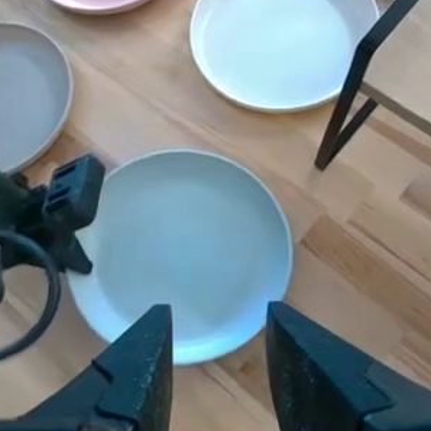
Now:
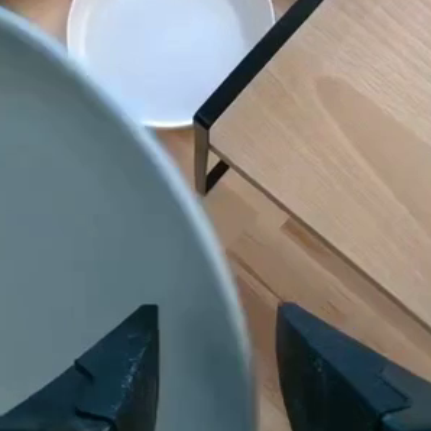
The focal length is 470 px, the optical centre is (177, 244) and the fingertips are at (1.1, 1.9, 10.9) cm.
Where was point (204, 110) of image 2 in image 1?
[367, 40]
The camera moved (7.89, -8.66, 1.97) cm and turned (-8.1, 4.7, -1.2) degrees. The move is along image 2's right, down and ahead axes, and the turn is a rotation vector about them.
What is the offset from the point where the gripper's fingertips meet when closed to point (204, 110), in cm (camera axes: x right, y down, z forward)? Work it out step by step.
Same point in image 1: (367, 40)
Lens distortion: small
Without the rotation = (367, 40) rotated by (8.1, -4.7, 1.2) degrees = (341, -33)
Shift in y = -33 - 110 = -143 px
Pixels from centre = -33 - 244 = -277 px
Depth = (focal length × move down - pixels from centre × move ahead) / shift = (470 × (-8.66) - (-277) × 1.97) / (-143) = (-4070.2 - (-545.69)) / (-143) = -3524.51 / (-143) = 24.6 cm
Right of the camera = (x - centre x) × depth / focal length = (204 - 177) × 24.6 / 470 = 1.4 cm
Down from the camera = (y - centre y) × depth / focal length = (110 - 244) × 24.6 / 470 = -7.0 cm
Offset = (right, down, depth) - fingertips = (1.4, -7.0, 24.6) - (1.1, 1.9, 10.9) = (0.3, -8.9, 13.7) cm
Is that point where the fingertips would close? no
